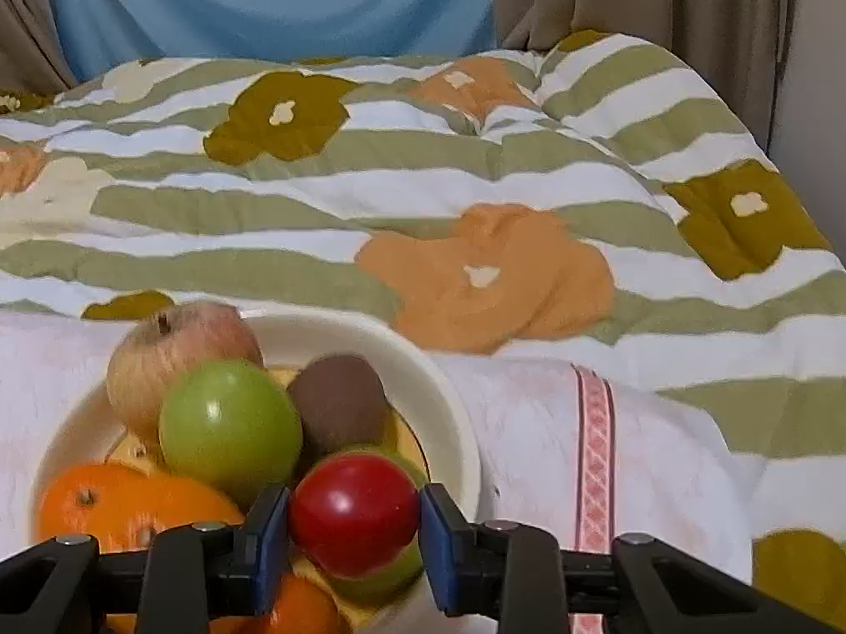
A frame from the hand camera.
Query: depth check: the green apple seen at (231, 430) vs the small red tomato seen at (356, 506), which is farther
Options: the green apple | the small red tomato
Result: the green apple
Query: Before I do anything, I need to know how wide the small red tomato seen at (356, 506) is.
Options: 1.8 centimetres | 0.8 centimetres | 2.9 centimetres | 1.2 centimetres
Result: 2.9 centimetres
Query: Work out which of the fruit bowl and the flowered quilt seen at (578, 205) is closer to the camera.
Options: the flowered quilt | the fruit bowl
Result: the fruit bowl
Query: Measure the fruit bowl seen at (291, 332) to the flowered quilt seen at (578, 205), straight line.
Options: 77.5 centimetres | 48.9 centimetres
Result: 48.9 centimetres
